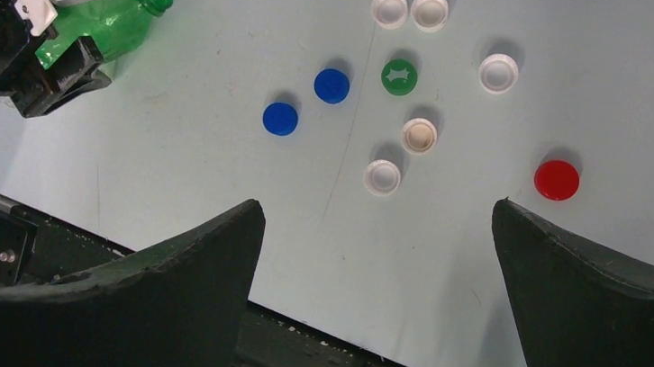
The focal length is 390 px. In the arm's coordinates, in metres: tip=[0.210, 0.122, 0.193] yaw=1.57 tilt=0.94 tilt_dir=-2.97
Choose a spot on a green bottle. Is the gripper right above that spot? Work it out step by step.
Green bottle: pixel (113, 19)
Going straight down, the gripper lands at: (431, 186)
Error right in the picture ≈ -0.280 m
Error up in the picture ≈ 0.155 m
Picture right, in the arm's axes = (cos(yaw), sin(yaw)) = (cos(1.57), sin(1.57)) = (0.001, 1.000)
Picture up, in the arm's axes = (-sin(yaw), cos(yaw)) = (-1.000, 0.001)
Move = error right × picture right + error up × picture up = -0.280 × (0.001, 1.000) + 0.155 × (-1.000, 0.001) = (-0.155, -0.280) m
Goal = tip + move = (0.210, 0.122) + (-0.155, -0.280) = (0.055, -0.158) m
Distance to move = √((-0.155)² + (-0.280)²) = 0.320 m
Lined up (within 0.02 m)? 0.320 ≥ 0.02, so no
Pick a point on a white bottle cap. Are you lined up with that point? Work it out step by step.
White bottle cap: pixel (389, 2)
Going straight down, the gripper lands at: (431, 186)
Error right in the picture ≈ -0.033 m
Error up in the picture ≈ 0.161 m
Picture right, in the arm's axes = (cos(yaw), sin(yaw)) = (cos(1.57), sin(1.57)) = (0.001, 1.000)
Picture up, in the arm's axes = (-sin(yaw), cos(yaw)) = (-1.000, 0.001)
Move = error right × picture right + error up × picture up = -0.033 × (0.001, 1.000) + 0.161 × (-1.000, 0.001) = (-0.161, -0.033) m
Goal = tip + move = (0.210, 0.122) + (-0.161, -0.033) = (0.049, 0.089) m
Distance to move = √((-0.161)² + (-0.033)²) = 0.164 m
Lined up (within 0.02 m)? 0.164 ≥ 0.02, so no
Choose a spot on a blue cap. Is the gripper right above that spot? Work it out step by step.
Blue cap: pixel (331, 83)
Going straight down, the gripper lands at: (431, 186)
Error right in the picture ≈ -0.086 m
Error up in the picture ≈ 0.092 m
Picture right, in the arm's axes = (cos(yaw), sin(yaw)) = (cos(1.57), sin(1.57)) = (0.001, 1.000)
Picture up, in the arm's axes = (-sin(yaw), cos(yaw)) = (-1.000, 0.001)
Move = error right × picture right + error up × picture up = -0.086 × (0.001, 1.000) + 0.092 × (-1.000, 0.001) = (-0.092, -0.086) m
Goal = tip + move = (0.210, 0.122) + (-0.092, -0.086) = (0.118, 0.036) m
Distance to move = √((-0.092)² + (-0.086)²) = 0.126 m
Lined up (within 0.02 m)? 0.126 ≥ 0.02, so no
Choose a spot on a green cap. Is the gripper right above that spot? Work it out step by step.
Green cap: pixel (399, 73)
Going straight down, the gripper lands at: (431, 186)
Error right in the picture ≈ -0.024 m
Error up in the picture ≈ 0.096 m
Picture right, in the arm's axes = (cos(yaw), sin(yaw)) = (cos(1.57), sin(1.57)) = (0.001, 1.000)
Picture up, in the arm's axes = (-sin(yaw), cos(yaw)) = (-1.000, 0.001)
Move = error right × picture right + error up × picture up = -0.024 × (0.001, 1.000) + 0.096 × (-1.000, 0.001) = (-0.096, -0.024) m
Goal = tip + move = (0.210, 0.122) + (-0.096, -0.024) = (0.114, 0.098) m
Distance to move = √((-0.096)² + (-0.024)²) = 0.099 m
Lined up (within 0.02 m)? 0.099 ≥ 0.02, so no
